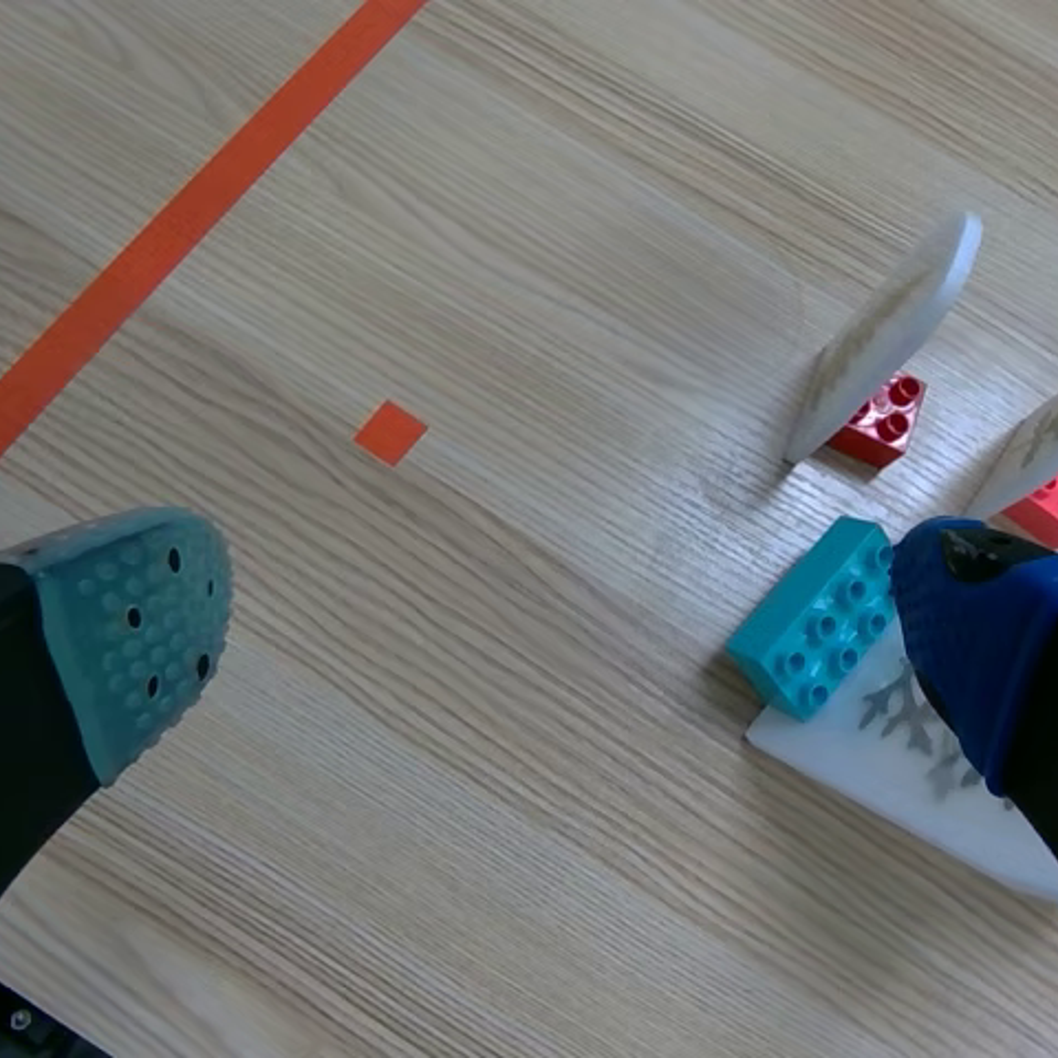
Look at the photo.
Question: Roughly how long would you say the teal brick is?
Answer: 0.066 m

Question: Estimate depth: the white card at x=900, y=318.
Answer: 0.258 m

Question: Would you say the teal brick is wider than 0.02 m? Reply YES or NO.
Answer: YES

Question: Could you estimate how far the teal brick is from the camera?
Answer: 0.282 m

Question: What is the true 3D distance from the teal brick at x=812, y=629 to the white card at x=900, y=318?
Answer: 0.101 m

